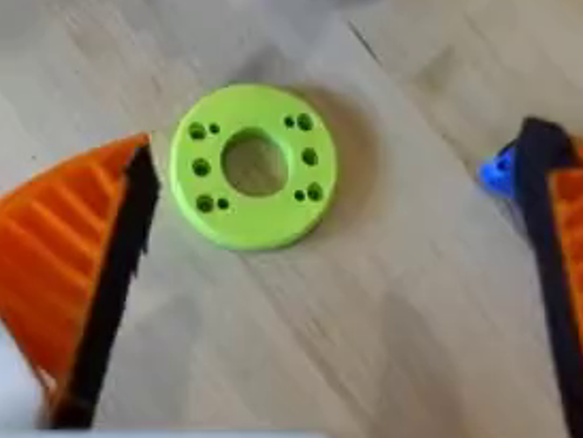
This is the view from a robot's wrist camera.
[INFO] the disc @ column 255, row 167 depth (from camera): 426 millimeters.
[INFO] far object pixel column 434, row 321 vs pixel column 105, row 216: Pixel column 434, row 321.
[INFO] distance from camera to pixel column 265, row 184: 425 millimeters.
